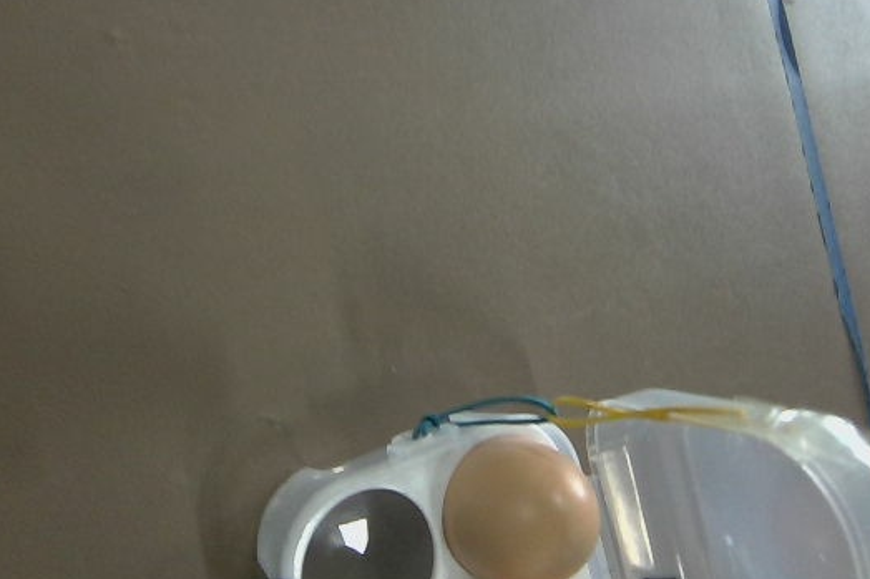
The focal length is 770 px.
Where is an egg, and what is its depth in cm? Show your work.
Location: (522, 520)
Endpoints: (444, 510), (598, 510)
Apparent span = 598 - 444 = 154 px
True span: about 4.6 cm
Distance = focal length * true span / apparent span = 770 * 4.6 / 154 = 23.0 cm
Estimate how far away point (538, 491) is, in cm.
22.5
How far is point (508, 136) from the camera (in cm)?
30.2
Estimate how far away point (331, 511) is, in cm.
22.2
